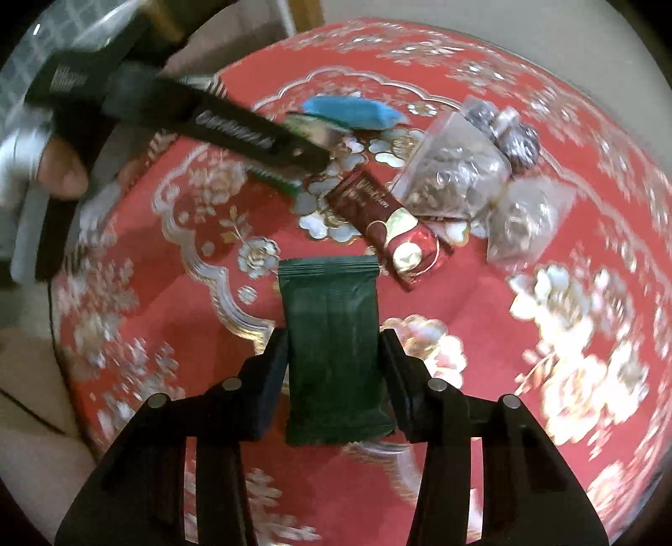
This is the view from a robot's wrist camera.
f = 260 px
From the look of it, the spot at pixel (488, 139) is 12.9 cm from the camera.
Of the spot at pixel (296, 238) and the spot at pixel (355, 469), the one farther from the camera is the spot at pixel (296, 238).
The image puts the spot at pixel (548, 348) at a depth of 10.8 cm.
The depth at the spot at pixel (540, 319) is 11.5 cm.
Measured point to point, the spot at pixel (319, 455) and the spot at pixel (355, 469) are 2.0 cm apart.
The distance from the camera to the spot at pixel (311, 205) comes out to 16.9 cm.
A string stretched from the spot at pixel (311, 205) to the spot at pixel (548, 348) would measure 17.8 cm.
